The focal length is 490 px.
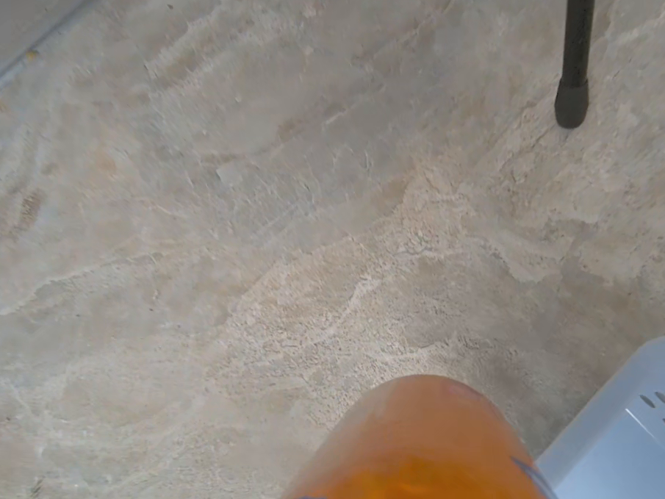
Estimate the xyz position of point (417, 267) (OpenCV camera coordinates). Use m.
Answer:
(0.051, 0.011, 0.285)

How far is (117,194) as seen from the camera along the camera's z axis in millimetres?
338

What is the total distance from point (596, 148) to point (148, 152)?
0.907 ft

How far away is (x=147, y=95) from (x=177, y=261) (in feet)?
0.357

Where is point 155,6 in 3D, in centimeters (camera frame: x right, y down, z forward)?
(-11.2, -14.7, 37.8)

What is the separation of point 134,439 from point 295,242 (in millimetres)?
136

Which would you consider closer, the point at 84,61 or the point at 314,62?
the point at 314,62

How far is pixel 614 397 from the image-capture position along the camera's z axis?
0.166 meters

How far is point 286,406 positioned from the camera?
27.5 cm

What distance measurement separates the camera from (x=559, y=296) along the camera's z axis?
0.263 metres

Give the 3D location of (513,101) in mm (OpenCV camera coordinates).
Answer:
(114, -84, 306)

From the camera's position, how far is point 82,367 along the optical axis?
0.306 metres

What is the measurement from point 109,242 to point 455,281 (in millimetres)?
209

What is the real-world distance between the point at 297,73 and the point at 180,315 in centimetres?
15.9

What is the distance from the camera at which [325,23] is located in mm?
349

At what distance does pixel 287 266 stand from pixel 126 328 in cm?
9.9

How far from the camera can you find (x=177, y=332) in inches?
11.89

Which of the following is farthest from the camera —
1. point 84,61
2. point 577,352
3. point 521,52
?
point 84,61

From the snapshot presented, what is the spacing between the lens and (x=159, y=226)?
1.069 feet

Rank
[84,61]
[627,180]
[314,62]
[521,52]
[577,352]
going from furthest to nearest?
[84,61], [314,62], [521,52], [627,180], [577,352]

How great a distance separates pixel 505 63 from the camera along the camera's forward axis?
0.315m

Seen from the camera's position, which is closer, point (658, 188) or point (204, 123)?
point (658, 188)
